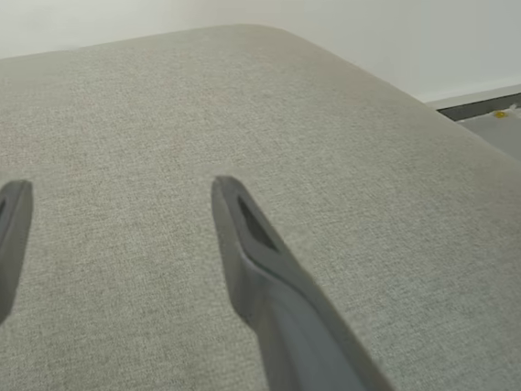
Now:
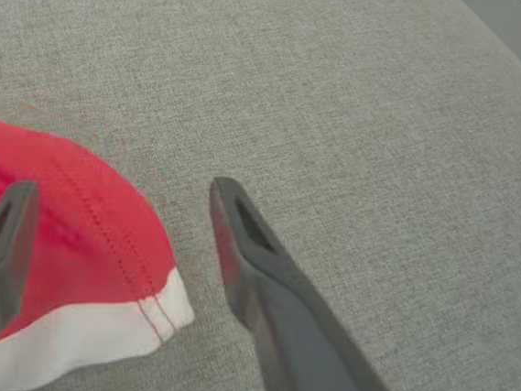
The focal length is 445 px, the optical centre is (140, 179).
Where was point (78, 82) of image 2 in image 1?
[136, 166]
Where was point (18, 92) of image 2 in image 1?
[96, 173]
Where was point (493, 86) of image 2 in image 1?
[452, 153]
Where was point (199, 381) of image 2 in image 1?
[230, 342]
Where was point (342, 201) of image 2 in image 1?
[332, 227]
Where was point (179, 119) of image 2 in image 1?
[207, 183]
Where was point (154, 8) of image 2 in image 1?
[186, 123]
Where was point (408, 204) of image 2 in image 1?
[386, 227]
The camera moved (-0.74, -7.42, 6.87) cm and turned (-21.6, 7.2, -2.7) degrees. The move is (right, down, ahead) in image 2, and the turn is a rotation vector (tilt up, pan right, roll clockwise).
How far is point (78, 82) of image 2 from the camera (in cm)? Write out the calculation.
Same point in image 1: (136, 166)
Lens distortion: small
Corrected for the turn = (136, 166) rotated by (21.6, -7.2, 2.7) degrees = (81, -15)
Disparity in y = -15 - 82 = -97 px
Pixels from centre = -15 - 179 = -194 px
Depth = (focal length * move down - pixels from centre * move ahead) / disparity = (445 * (-7.42) - (-194) * 6.87) / (-97) = (-3301.9 - (-1332.78)) / (-97) = -1969.12 / (-97) = 20.3 cm
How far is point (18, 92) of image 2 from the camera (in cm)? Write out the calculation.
Same point in image 1: (96, 173)
Lens distortion: small
Corrected for the turn = (96, 173) rotated by (21.6, -7.2, 2.7) degrees = (36, -10)
Disparity in y = -10 - 92 = -102 px
Pixels from centre = -10 - 179 = -189 px
Depth = (focal length * move down - pixels from centre * move ahead) / disparity = (445 * (-7.42) - (-189) * 6.87) / (-102) = (-3301.9 - (-1298.43)) / (-102) = -2003.47 / (-102) = 19.6 cm
